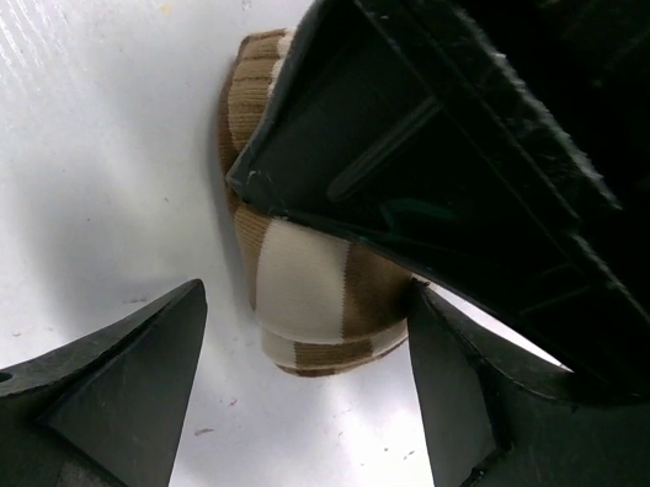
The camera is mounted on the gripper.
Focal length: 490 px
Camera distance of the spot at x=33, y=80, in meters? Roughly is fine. The spot at x=33, y=80 sits about 0.12 meters away.
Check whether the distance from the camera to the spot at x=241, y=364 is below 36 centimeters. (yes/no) Yes.
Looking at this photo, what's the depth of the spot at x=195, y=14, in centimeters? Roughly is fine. That's 14 centimeters.
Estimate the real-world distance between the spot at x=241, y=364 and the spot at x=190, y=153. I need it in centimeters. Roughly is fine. Around 8 centimeters, point to point.
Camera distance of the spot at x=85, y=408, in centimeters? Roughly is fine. The spot at x=85, y=408 sits about 8 centimeters away.
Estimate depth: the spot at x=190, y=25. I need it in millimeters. Looks like 135 millimeters.
